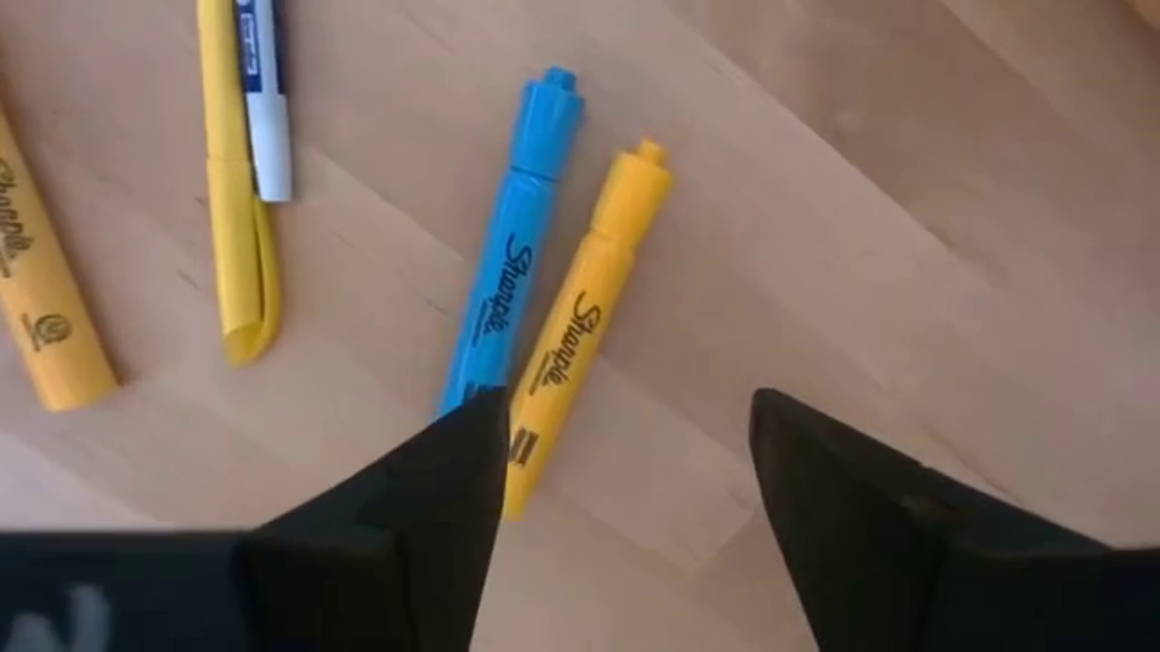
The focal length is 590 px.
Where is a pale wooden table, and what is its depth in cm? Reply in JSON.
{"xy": [943, 201], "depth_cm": 17.4}
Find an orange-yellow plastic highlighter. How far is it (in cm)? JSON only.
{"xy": [584, 330], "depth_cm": 16.8}
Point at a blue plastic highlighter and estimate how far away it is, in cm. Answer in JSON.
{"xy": [512, 245], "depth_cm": 16.2}
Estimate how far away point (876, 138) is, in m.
0.170
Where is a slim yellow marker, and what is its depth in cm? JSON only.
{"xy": [232, 172], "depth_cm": 16.6}
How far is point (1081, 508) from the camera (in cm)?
19.7
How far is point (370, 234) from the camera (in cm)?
17.8
